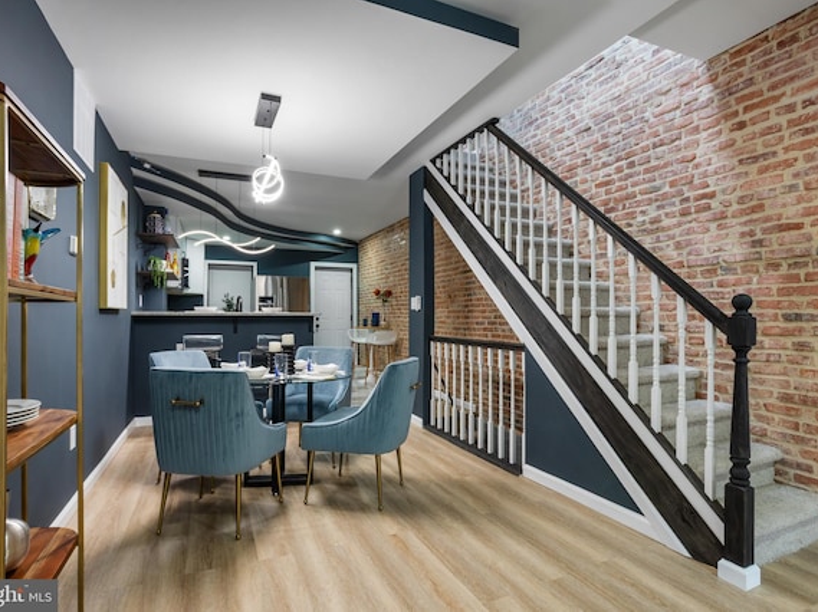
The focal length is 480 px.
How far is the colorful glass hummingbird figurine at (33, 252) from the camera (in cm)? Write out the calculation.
Endpoints: (56, 227), (26, 279)
True size ~ 18.3 cm
Size in pixels = sqrt((56 - 26)**2 + (279 - 227)**2) = 60 px
Distance = focal length * true size / size in pixels = 480 * 18.3 / 60 = 146.4 cm
